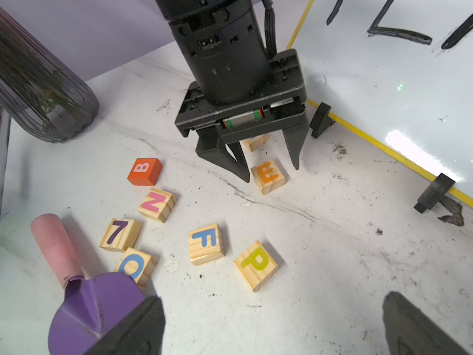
The real width of the block at pixel (255,263) is roughly 3 centimeters.
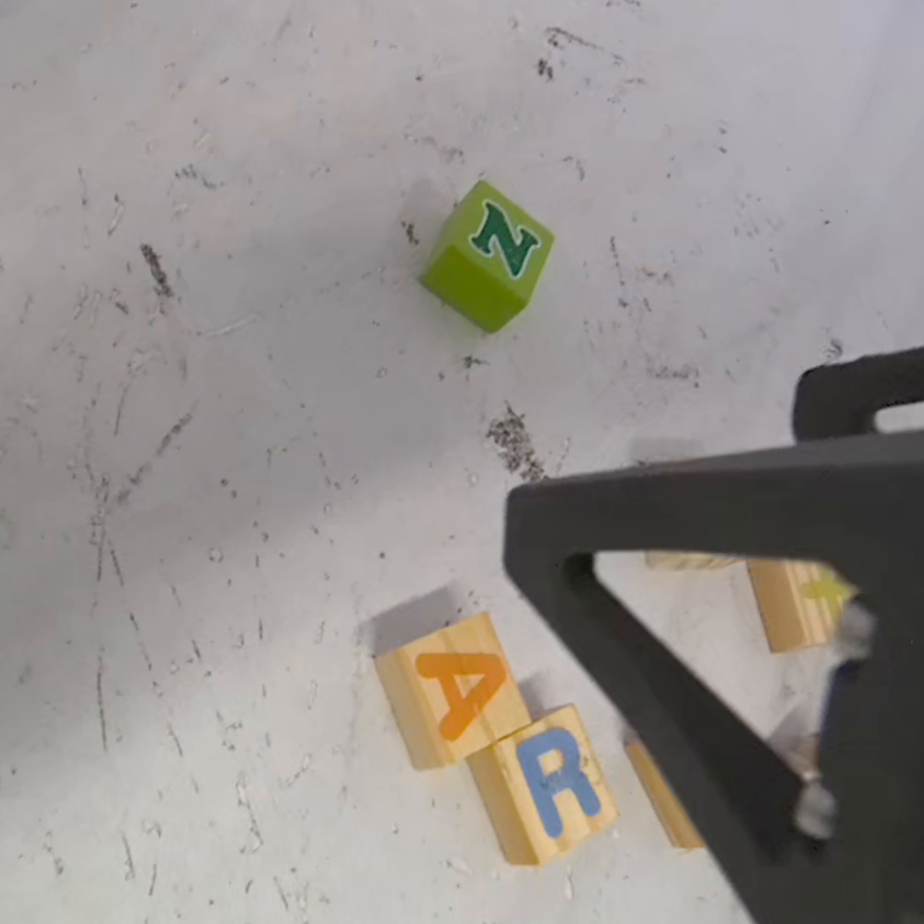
The real width of the green cube is roughly 3 centimeters.
